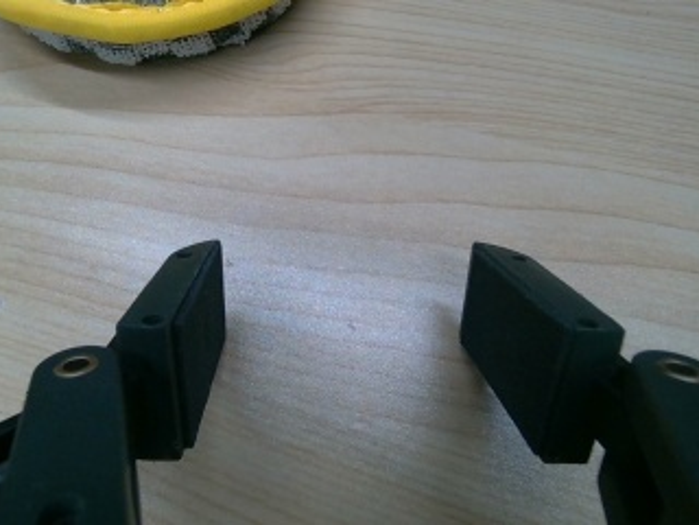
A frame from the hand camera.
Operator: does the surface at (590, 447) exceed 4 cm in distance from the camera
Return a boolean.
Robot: True
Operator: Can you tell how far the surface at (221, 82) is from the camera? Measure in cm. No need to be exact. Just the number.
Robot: 14
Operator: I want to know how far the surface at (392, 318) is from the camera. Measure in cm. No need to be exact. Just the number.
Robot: 11
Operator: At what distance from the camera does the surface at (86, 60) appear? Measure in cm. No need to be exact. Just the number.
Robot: 15
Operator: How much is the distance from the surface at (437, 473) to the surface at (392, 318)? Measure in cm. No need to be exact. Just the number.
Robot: 3
